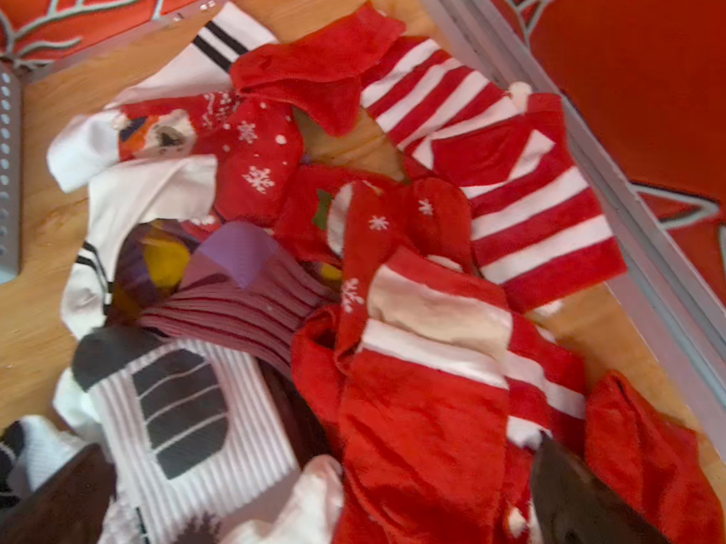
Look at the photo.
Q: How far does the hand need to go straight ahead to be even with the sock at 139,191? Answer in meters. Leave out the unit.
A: 0.182
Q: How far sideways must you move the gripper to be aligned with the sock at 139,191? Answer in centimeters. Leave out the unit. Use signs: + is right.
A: -11.4
